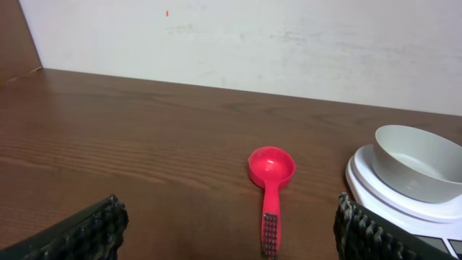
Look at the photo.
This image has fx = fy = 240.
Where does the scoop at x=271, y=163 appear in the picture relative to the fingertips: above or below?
above
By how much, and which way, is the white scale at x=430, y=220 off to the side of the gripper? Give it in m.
0.233 m right
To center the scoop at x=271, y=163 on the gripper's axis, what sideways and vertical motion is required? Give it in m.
0.059 m right and 0.128 m down
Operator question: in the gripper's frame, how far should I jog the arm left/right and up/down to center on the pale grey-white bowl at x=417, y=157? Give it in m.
0.272 m right and 0.114 m down
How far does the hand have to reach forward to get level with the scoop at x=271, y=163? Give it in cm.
22.4 cm
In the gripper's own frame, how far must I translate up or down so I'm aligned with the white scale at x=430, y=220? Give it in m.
0.143 m down
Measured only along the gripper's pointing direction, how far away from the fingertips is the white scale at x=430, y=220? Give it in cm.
12.8 cm
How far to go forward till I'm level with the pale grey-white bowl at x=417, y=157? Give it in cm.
21.9 cm
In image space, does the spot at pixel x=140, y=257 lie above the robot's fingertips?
no
